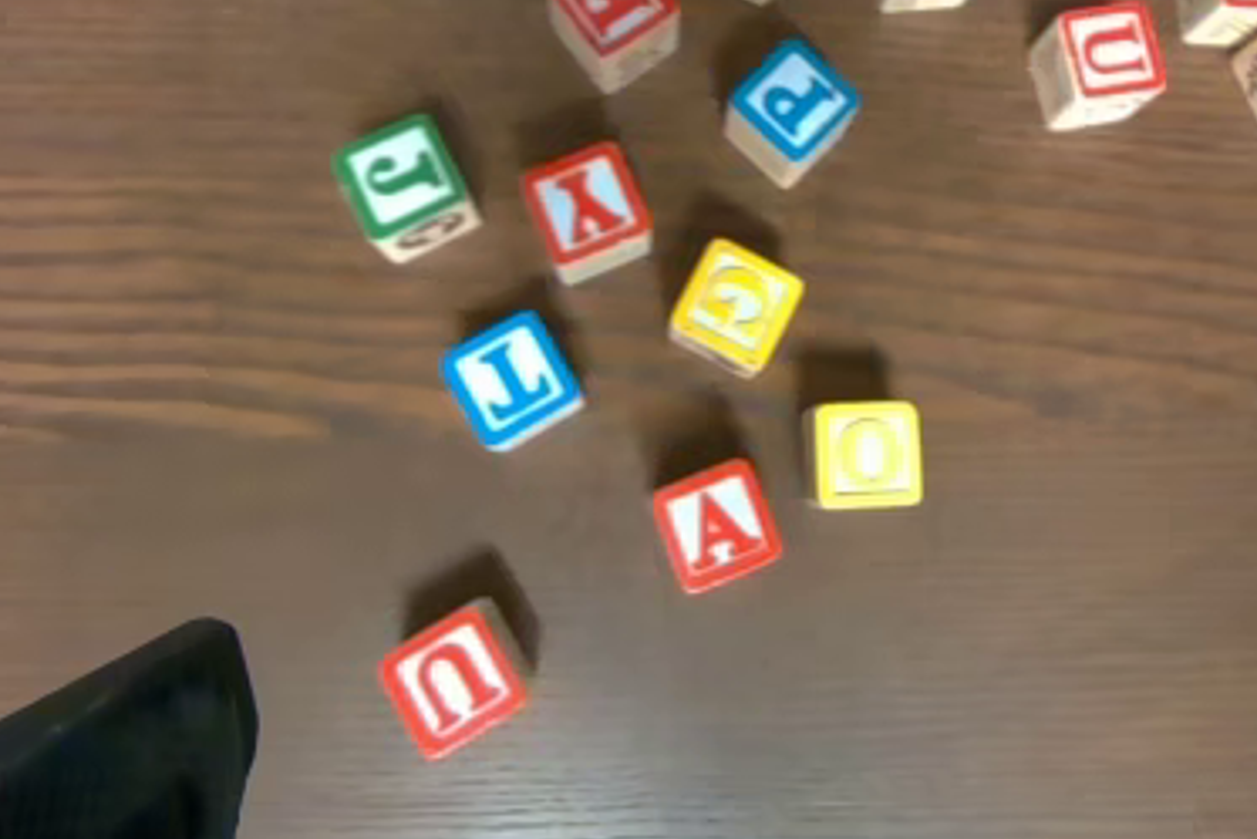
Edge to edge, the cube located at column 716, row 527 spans 3 centimeters.
